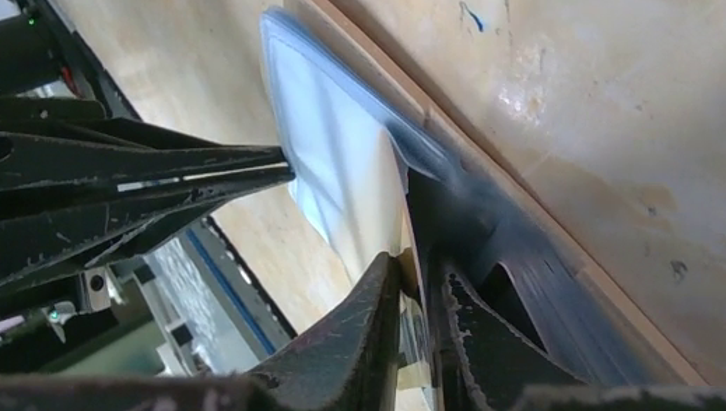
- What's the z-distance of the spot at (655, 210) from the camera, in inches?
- The spot at (655, 210) sits 3.5 in from the camera.
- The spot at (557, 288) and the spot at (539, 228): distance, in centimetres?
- The estimated distance from the spot at (539, 228) to the spot at (557, 288) is 1.2 cm.
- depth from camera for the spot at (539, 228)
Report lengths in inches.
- The camera is separated from the spot at (539, 228) by 4.4 in.
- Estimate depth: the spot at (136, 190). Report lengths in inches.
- The z-distance from the camera to the spot at (136, 190) is 7.4 in.
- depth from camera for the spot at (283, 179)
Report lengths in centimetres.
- The depth of the spot at (283, 179) is 19.8 cm.
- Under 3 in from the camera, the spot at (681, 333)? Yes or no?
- no
